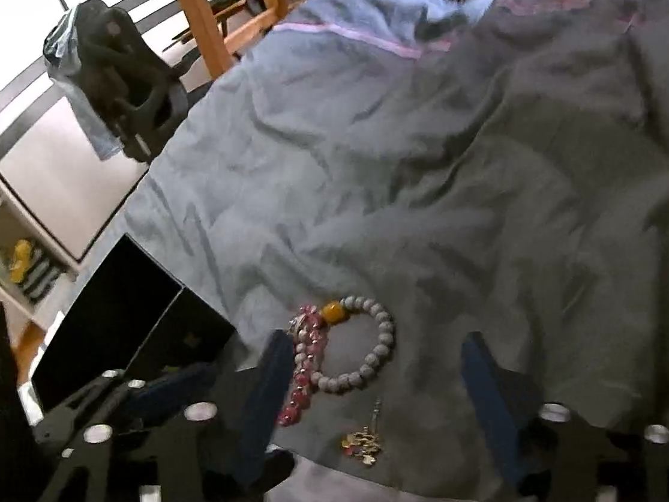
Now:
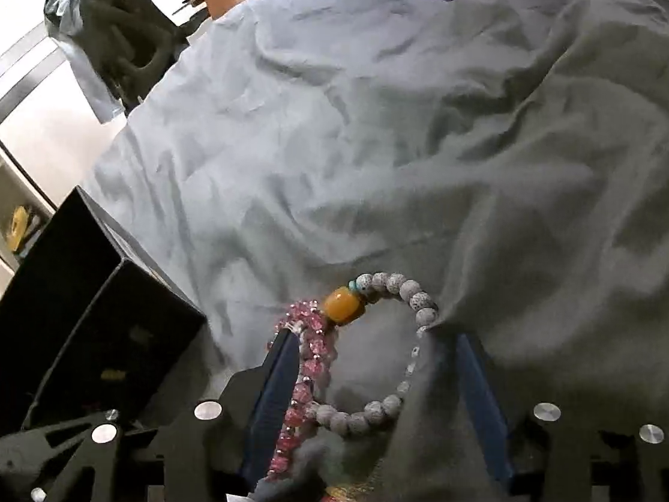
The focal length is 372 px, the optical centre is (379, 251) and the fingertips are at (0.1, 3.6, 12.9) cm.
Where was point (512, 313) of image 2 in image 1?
[443, 322]
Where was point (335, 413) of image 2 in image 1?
[329, 378]
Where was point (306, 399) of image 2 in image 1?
[310, 370]
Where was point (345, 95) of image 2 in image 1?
[327, 157]
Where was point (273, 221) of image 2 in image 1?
[282, 258]
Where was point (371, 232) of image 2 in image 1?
[347, 265]
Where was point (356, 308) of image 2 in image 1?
[343, 316]
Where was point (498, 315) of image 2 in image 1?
[433, 324]
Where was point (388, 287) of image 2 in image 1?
[363, 307]
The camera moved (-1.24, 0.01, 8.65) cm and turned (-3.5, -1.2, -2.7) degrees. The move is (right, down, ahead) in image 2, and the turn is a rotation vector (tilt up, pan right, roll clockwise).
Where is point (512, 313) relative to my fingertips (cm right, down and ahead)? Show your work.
Same point in image 1: (443, 322)
Lens distortion: too large to triangulate
Depth: about 12.3 cm
Right of the camera: about 4.7 cm
Down from the camera: about 2.2 cm
Offset = (right, down, depth) - fingertips = (4.7, 2.2, 12.3) - (0.1, 3.6, 12.9) = (4.6, -1.4, -0.6) cm
Between the fingers? maybe
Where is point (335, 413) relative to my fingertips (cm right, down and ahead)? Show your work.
Same point in image 1: (329, 378)
Lens distortion: small
Without the rotation = (329, 378) rotated by (3.5, 1.2, 2.7) degrees = (332, 351)
Parallax in y = 351 - 413 = -62 px
Pixels from centre = 351 - 251 = 100 px
Depth = (focal length * move down - pixels from centre * move ahead) / parallax = (372 * 0.01 - 100 * 8.65) / (-62) = (3.72 - 865) / (-62) = -861.28 / (-62) = 13.9 cm
Right of the camera: about -1.8 cm
Down from the camera: about 6.5 cm
Offset = (right, down, depth) - fingertips = (-1.8, 6.5, 13.9) - (0.1, 3.6, 12.9) = (-1.9, 2.9, 1.0) cm
Between the fingers? no
